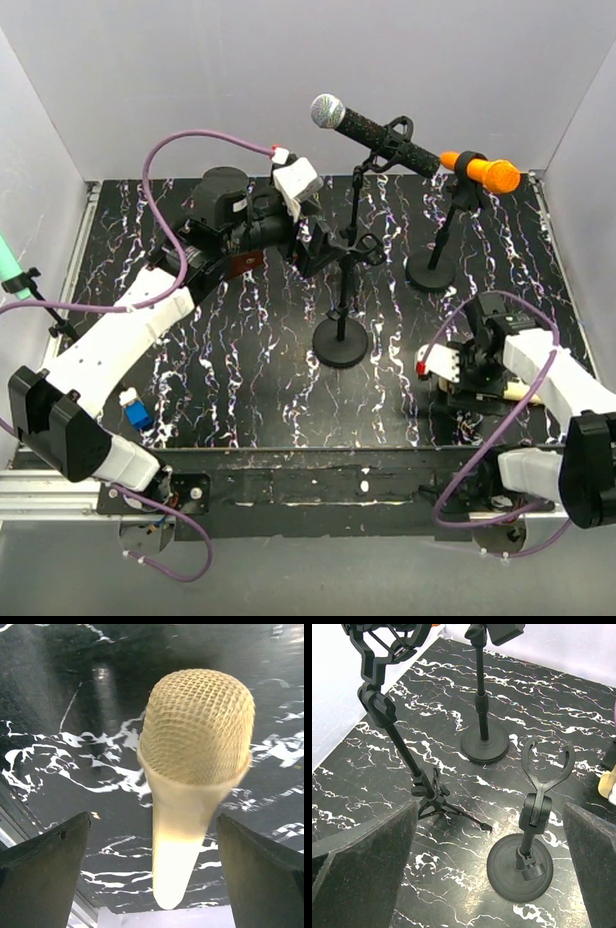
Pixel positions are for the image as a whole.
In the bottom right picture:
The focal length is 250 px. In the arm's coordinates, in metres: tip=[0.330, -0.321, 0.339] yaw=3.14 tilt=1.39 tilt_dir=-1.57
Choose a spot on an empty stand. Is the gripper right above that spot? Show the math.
Empty stand: at (531, 814)
Spot straight below the gripper: (495, 878)
Gap right in the image ≈ 0.028 m
Gap up in the image ≈ 0.007 m
Image right, in the arm's axes = (cos(yaw), sin(yaw)) = (cos(3.14), sin(3.14)) = (-1.000, 0.002)
Image up, in the arm's axes = (-sin(yaw), cos(yaw)) = (-0.002, -1.000)
Move = gap right · image right + gap up · image up = 0.028 · (-1.000, 0.002) + 0.007 · (-0.002, -1.000) = (-0.028, -0.007) m
Target = tip + move = (0.330, -0.321) + (-0.028, -0.007) = (0.302, -0.328) m
Distance to move = √((-0.028)² + (-0.007)²) = 0.029 m
Lined up (within 0.02 m)? 0.029 ≥ 0.02, so no
